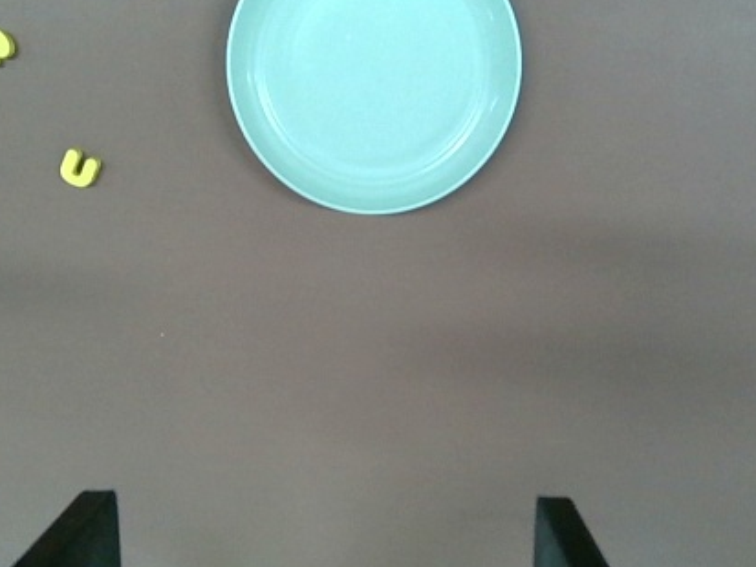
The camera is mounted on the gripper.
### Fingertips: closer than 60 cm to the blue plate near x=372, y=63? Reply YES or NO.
YES.

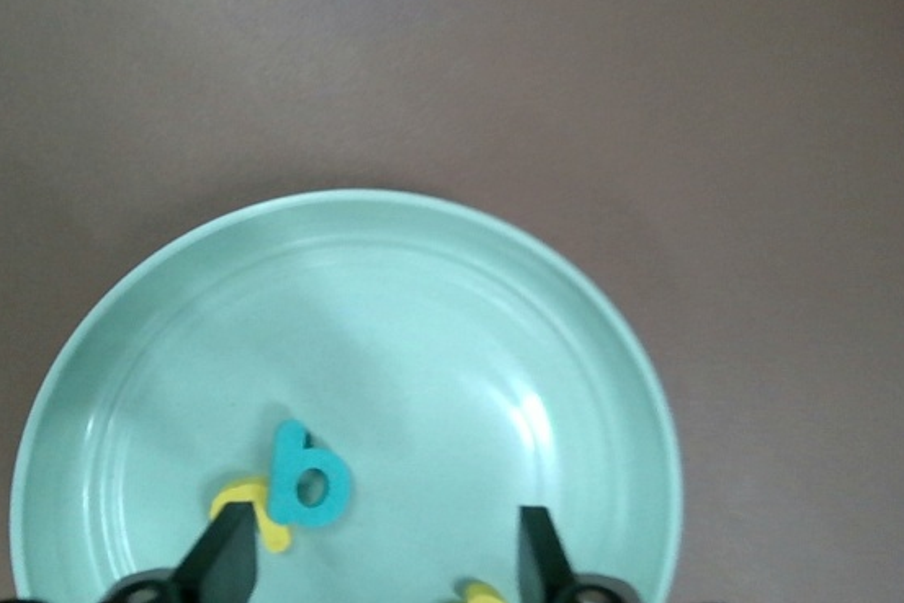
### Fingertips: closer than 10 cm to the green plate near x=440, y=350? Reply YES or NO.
YES.

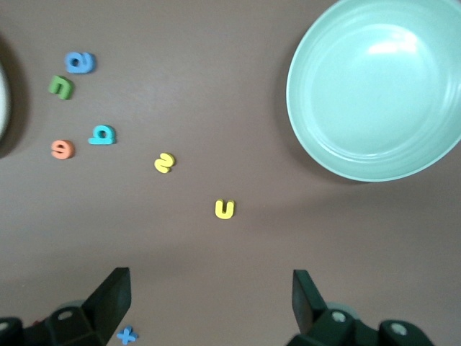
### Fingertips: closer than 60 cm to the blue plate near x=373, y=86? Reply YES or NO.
YES.

